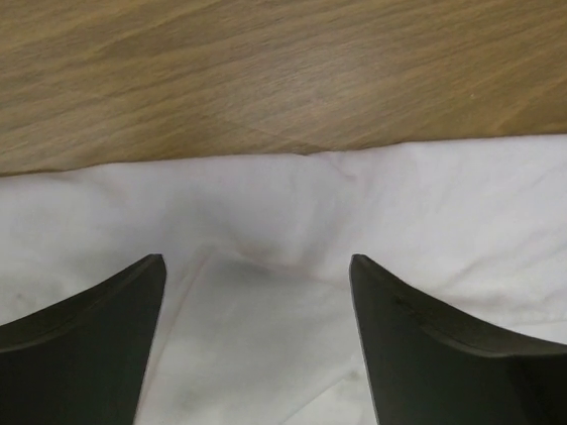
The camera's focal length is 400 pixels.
Of the surface at (0,413) and the surface at (546,127), the camera is farther from the surface at (546,127).
Along the camera's viewing axis, the surface at (10,6) is 14.9 centimeters out.
Of the surface at (234,108) and the surface at (474,298), the camera is closer to the surface at (234,108).
The distance of the surface at (474,298) from the surface at (546,127) is about 11.1 centimeters.
The surface at (57,105) has a depth from the camera of 16.0 centimeters.
The estimated depth of the surface at (562,280) from the camera is 26.6 centimeters.
The vector from the surface at (234,108) to the surface at (0,413) has a length of 14.7 centimeters.
